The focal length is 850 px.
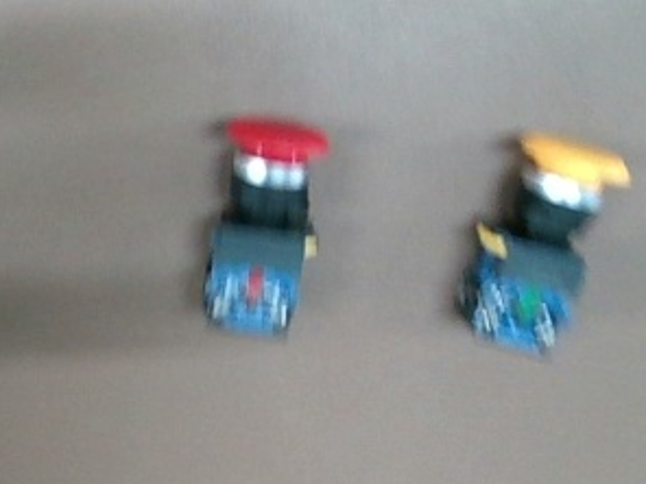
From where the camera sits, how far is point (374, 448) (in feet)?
1.21

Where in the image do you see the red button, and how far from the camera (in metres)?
(262, 225), 0.315 metres

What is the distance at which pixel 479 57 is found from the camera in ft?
1.09

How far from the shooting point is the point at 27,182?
319 mm

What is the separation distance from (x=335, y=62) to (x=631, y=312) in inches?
6.37

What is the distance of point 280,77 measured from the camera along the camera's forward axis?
0.32 meters

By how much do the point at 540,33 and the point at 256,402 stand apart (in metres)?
0.18

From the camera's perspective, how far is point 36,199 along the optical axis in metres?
0.32

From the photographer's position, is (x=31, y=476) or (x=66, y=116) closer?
(x=66, y=116)

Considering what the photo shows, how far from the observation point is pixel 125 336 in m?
0.34

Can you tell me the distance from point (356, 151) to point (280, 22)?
5.7 centimetres

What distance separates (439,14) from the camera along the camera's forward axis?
0.33m

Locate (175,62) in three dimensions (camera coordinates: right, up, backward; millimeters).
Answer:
(-56, 67, -315)

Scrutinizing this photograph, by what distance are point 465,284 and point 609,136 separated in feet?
0.26

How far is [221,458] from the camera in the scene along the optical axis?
36.1cm

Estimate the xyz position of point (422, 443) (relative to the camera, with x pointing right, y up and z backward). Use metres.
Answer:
(0.042, -0.087, -0.372)

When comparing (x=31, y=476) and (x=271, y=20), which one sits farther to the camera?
(x=31, y=476)

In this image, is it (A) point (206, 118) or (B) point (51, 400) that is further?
(B) point (51, 400)
